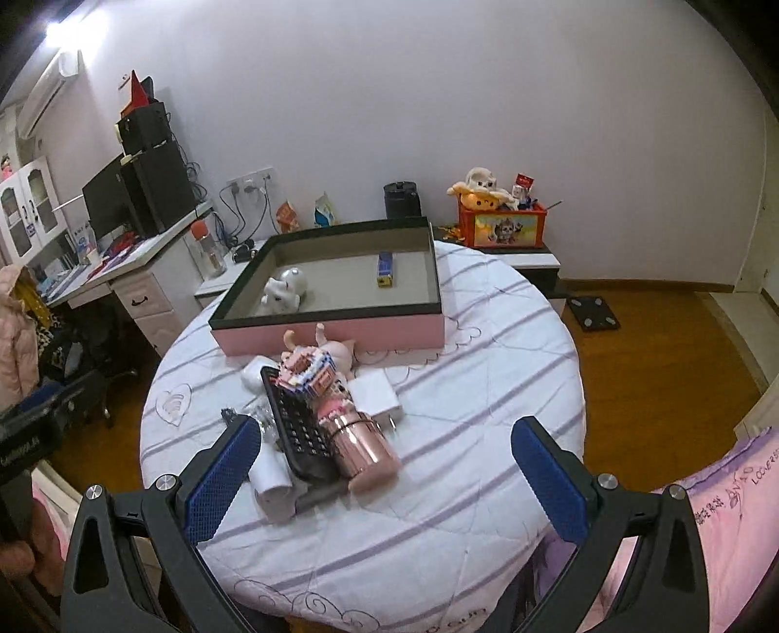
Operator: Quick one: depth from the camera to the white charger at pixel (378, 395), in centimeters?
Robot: about 26.7 cm
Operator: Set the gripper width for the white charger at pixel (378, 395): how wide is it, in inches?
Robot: about 1.4 in
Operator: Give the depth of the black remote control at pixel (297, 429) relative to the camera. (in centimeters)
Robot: about 23.5 cm
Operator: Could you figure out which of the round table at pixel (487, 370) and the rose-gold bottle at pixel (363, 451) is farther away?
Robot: the round table
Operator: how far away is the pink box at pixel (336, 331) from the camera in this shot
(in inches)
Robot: about 12.5 in
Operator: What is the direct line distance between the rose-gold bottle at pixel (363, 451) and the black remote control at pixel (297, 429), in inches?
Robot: about 2.5 in
